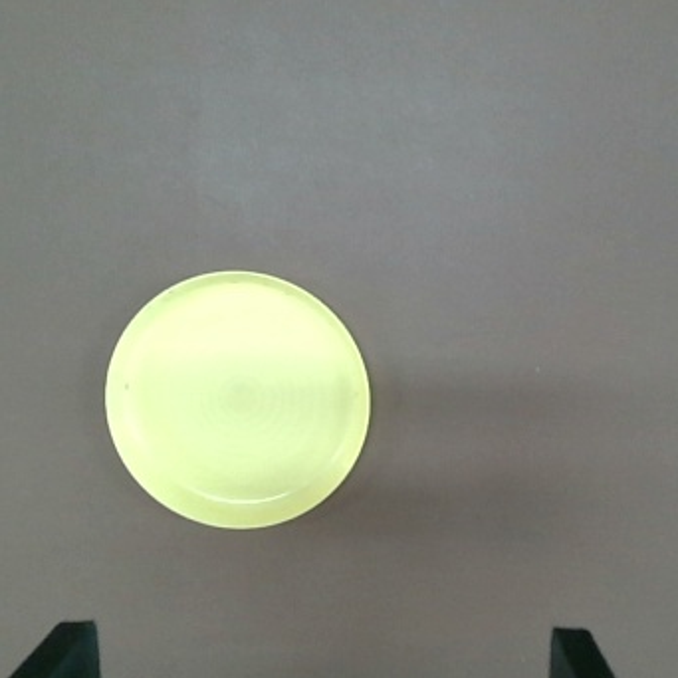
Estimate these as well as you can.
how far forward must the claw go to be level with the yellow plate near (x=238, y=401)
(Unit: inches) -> Around 15.4 in forward.
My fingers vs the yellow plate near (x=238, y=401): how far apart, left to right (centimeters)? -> For the yellow plate near (x=238, y=401): 8.8 cm to the left.
